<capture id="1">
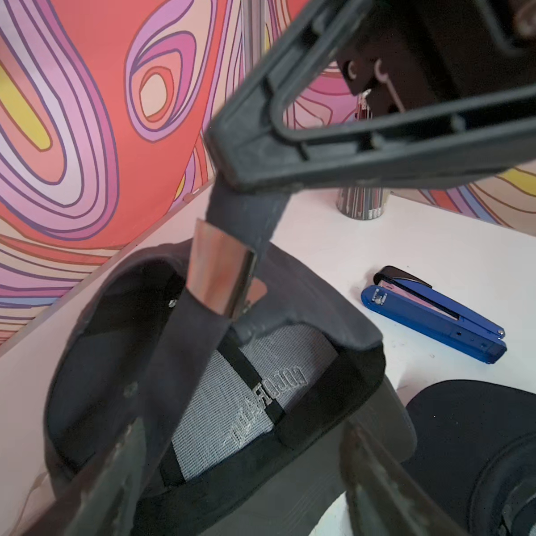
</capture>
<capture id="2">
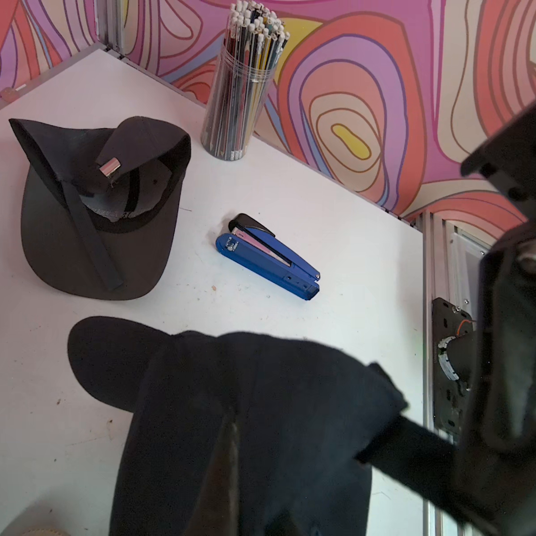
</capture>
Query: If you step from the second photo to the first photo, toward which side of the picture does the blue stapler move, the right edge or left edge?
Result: Right edge.
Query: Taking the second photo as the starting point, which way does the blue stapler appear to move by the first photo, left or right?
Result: Right.
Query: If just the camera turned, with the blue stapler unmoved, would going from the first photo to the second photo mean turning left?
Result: No.
